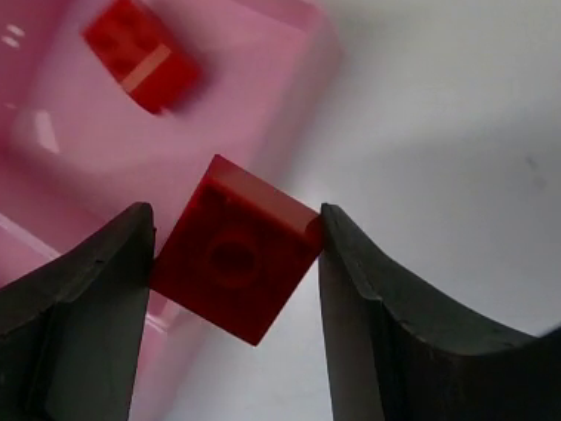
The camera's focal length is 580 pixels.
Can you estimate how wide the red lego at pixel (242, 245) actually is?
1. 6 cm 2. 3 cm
2
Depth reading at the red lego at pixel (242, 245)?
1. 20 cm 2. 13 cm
2
